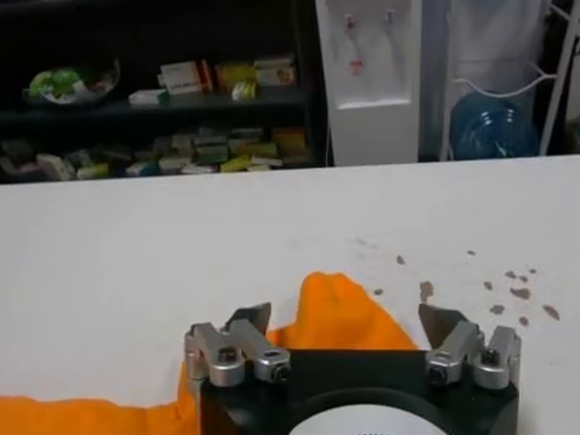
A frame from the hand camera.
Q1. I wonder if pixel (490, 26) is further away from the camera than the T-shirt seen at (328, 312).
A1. Yes.

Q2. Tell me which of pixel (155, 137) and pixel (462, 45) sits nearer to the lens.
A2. Pixel (462, 45).

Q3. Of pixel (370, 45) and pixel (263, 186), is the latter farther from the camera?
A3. No.

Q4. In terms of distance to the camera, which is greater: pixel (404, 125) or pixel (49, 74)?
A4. Pixel (49, 74).

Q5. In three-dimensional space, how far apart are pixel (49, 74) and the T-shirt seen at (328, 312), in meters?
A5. 1.75m.

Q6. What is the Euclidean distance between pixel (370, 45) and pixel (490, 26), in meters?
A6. 0.56m.

